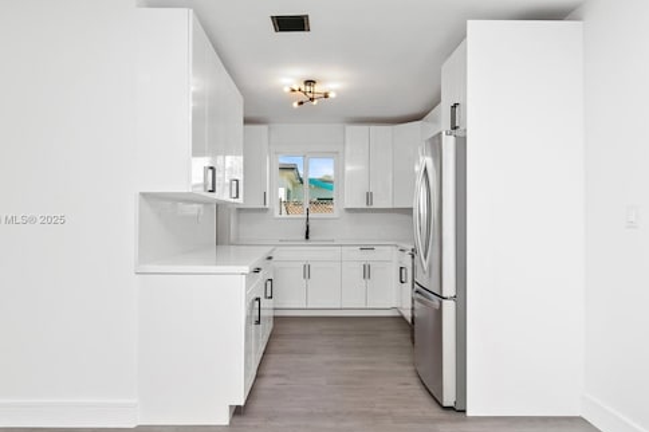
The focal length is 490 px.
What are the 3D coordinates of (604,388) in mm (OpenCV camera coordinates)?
(1510, 931, 2663)

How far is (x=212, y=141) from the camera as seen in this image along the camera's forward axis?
3279mm

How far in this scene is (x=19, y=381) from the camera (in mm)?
2683

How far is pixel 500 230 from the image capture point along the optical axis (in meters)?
2.87

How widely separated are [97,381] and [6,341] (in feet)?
1.78

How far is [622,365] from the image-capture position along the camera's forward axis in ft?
8.25

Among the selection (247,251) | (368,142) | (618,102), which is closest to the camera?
(618,102)

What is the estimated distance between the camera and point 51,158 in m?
2.72

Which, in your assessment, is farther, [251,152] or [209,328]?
[251,152]

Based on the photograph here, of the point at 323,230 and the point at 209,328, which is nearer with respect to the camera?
the point at 209,328

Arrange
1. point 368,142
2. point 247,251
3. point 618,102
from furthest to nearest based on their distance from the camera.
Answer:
point 368,142, point 247,251, point 618,102

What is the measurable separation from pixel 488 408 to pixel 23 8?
345 cm

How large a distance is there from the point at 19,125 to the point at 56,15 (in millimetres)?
643

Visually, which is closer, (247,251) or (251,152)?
(247,251)

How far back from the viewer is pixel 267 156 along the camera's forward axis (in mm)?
6178

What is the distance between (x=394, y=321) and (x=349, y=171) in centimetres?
192

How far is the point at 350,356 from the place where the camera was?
410 cm

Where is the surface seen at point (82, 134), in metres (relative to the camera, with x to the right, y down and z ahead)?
(-1.34, -0.45, 2.72)

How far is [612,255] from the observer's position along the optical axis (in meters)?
2.61

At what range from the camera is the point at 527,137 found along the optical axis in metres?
2.88

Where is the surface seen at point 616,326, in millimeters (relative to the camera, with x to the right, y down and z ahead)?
(1521, 577, 2574)

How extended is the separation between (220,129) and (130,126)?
2.91 feet

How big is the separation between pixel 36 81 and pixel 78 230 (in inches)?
33.6
